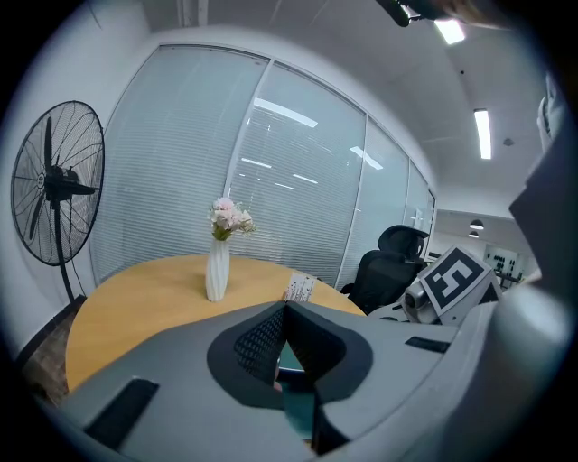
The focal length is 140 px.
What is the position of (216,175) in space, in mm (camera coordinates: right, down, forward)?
(-445, -342, 740)

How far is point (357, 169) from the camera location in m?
1.164

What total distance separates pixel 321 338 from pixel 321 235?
1.092m

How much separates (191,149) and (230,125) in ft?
0.944

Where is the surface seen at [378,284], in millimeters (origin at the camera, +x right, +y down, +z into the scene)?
(489, 293, 642)

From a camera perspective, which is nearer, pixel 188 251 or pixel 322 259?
pixel 188 251

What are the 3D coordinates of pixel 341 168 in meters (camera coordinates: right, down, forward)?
(0.459, -0.555, 1.092)

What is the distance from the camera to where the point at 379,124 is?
121.4cm

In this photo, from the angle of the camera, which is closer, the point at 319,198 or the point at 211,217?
the point at 211,217

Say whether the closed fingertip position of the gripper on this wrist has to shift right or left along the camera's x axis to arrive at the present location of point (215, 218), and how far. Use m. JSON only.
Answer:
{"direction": "left", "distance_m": 0.199}

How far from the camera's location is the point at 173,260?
1.823 ft

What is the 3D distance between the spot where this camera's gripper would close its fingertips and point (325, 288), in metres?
0.662

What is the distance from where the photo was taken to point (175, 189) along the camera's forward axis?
0.661 m

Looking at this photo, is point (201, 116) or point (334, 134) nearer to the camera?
point (201, 116)

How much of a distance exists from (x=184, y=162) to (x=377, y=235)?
1.913 metres

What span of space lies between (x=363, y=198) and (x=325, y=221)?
528 millimetres

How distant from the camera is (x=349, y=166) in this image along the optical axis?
112.2cm

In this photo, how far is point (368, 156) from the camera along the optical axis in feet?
3.955

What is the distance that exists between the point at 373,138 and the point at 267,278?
1.739 metres

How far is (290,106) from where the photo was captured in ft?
2.719

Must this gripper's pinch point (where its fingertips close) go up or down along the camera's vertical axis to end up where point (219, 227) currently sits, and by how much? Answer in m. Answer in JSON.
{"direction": "up", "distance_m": 0.063}

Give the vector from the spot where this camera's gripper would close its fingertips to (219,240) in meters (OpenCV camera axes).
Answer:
(-0.214, -0.027, 0.263)

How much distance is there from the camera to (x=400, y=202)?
157.5 cm

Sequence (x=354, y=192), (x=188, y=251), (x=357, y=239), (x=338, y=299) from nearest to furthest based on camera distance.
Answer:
(x=338, y=299) < (x=188, y=251) < (x=354, y=192) < (x=357, y=239)

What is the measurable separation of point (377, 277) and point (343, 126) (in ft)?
4.221

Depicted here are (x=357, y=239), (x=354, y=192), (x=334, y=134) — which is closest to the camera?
(x=334, y=134)

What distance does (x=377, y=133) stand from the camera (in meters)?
1.230
